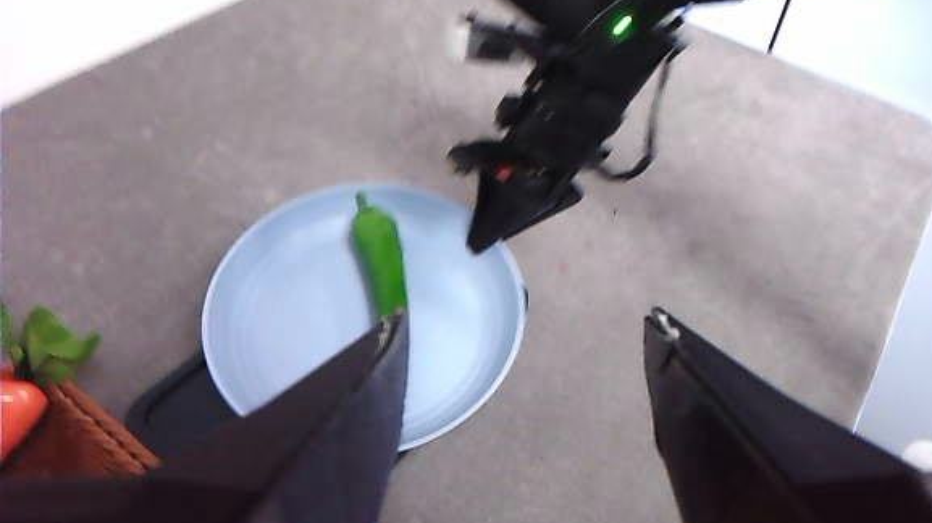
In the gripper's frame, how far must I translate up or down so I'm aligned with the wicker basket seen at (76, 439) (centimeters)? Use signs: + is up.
-21.9
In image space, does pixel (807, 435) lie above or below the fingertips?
below
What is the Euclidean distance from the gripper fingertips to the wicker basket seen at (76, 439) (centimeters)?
41.7
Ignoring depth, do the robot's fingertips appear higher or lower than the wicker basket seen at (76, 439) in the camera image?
higher
